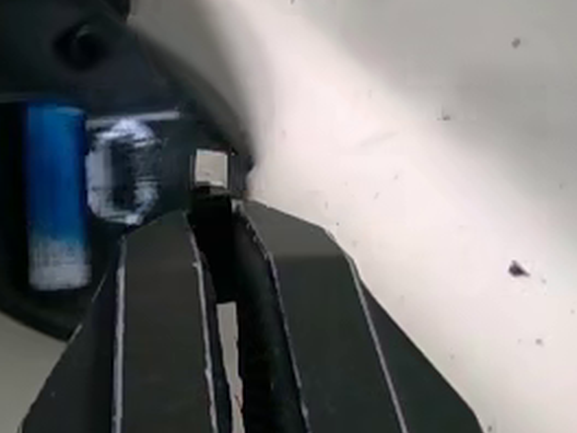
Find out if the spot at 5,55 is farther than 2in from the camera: Yes
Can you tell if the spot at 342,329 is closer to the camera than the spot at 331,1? Yes
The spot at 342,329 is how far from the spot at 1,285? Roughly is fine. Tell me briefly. Close to 4in.
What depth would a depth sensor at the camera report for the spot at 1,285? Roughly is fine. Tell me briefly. Maybe 6in.
